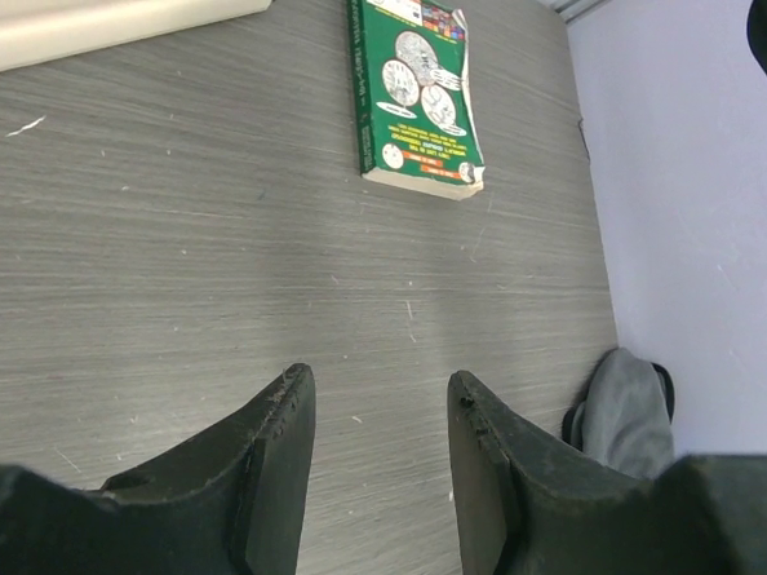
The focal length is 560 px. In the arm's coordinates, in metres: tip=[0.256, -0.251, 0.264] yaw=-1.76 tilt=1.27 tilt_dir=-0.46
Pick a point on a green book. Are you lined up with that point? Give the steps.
Green book: pixel (421, 155)
Going straight down, the gripper lands at: (105, 435)
Gap right in the picture ≈ 0.223 m
Gap up in the picture ≈ 0.261 m
Picture right, in the arm's axes = (cos(yaw), sin(yaw)) = (cos(-1.76), sin(-1.76)) = (-0.188, -0.982)
Picture up, in the arm's axes = (-sin(yaw), cos(yaw)) = (0.982, -0.188)
Move = gap right × picture right + gap up × picture up = 0.223 × (-0.188, -0.982) + 0.261 × (0.982, -0.188) = (0.214, -0.268) m
Target = tip + move = (0.256, -0.251) + (0.214, -0.268) = (0.470, -0.519) m
Distance to move = √(0.214² + (-0.268)²) = 0.343 m
Lined up (within 0.02 m)? 0.343 ≥ 0.02, so no
